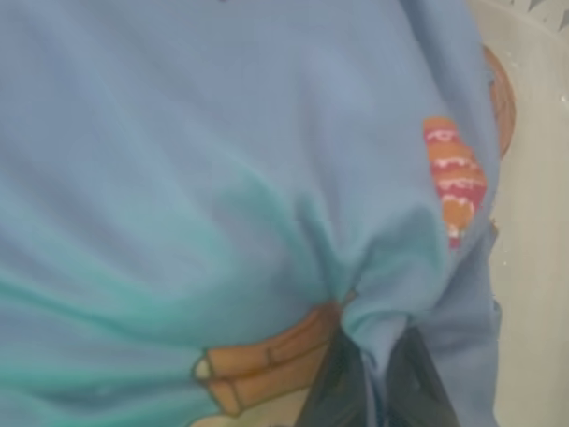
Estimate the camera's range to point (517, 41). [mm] 136 millimeters
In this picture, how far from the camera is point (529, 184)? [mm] 147 millimeters
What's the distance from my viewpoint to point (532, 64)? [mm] 136 millimeters
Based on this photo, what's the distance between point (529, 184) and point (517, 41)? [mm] 45 millimeters
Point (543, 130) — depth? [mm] 142 millimeters
